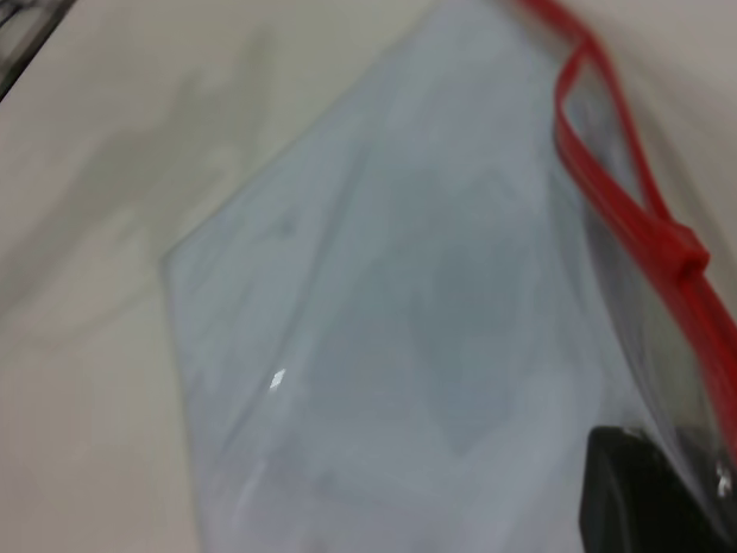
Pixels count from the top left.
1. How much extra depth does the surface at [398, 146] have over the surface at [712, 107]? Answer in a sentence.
Measured from the camera, the surface at [398, 146] sits behind the surface at [712, 107] by 8.2cm.
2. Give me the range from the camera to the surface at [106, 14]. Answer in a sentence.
The range from the camera to the surface at [106, 14] is 63.3cm.
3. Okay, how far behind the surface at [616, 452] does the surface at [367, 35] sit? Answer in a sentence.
The range offset of the surface at [367, 35] beyond the surface at [616, 452] is 25.2cm.
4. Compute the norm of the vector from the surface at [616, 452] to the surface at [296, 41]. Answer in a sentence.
As the crow flies, the surface at [616, 452] to the surface at [296, 41] is 34.6cm.
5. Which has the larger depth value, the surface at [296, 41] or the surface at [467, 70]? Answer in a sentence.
Depth comparison of the surface at [296, 41] and the surface at [467, 70]: the farther is the surface at [296, 41].
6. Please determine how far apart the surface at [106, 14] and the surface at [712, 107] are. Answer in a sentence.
The 3D distance between the surface at [106, 14] and the surface at [712, 107] comes to 55.4cm.
